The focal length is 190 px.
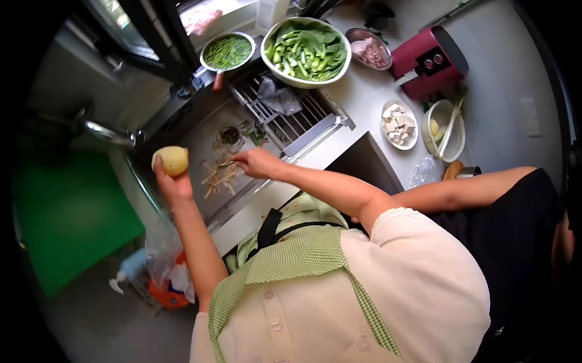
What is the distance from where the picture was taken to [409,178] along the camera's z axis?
635 mm

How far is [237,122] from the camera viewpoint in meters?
0.696

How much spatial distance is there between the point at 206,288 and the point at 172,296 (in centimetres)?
32.5

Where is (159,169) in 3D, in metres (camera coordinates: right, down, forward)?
(-0.270, -0.035, 0.292)

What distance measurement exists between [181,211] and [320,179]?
0.279 m

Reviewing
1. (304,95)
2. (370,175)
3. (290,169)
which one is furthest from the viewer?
(370,175)

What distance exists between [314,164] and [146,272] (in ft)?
2.139

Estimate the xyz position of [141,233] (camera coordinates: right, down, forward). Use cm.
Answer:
(-46.9, 13.7, 40.0)

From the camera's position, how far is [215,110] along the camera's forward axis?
64.2cm

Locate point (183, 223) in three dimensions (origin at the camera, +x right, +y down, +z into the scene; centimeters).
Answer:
(-21.9, 6.9, 30.7)

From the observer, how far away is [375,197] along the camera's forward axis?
0.288m

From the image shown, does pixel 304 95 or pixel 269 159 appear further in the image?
pixel 304 95

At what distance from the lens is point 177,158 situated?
12.76 inches

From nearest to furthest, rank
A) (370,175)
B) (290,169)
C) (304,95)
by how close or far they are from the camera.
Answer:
(290,169), (304,95), (370,175)

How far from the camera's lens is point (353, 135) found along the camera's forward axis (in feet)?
1.922

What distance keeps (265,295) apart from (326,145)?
0.481 metres

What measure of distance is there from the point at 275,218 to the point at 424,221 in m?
0.305

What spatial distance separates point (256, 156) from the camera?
15.22 inches

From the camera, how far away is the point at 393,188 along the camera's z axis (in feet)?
2.358

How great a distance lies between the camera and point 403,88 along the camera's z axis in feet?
1.847

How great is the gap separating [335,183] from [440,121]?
2.219 feet

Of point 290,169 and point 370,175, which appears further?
point 370,175
